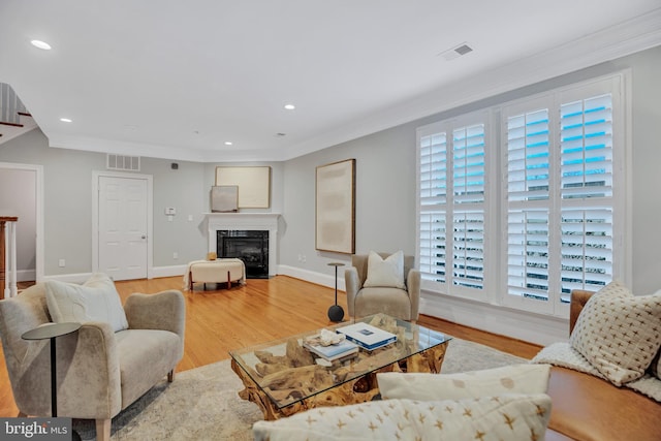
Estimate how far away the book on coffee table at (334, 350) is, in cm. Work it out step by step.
Opposite edges: (306, 348), (359, 347)
Real size: about 31.7 cm
Apparent size = sqrt((359 - 306)^2 + (348 - 347)^2) = 53 px
Focal length: about 320 px
Depth = focal length * real size / apparent size = 320 * 31.7 / 53 = 191.4 cm
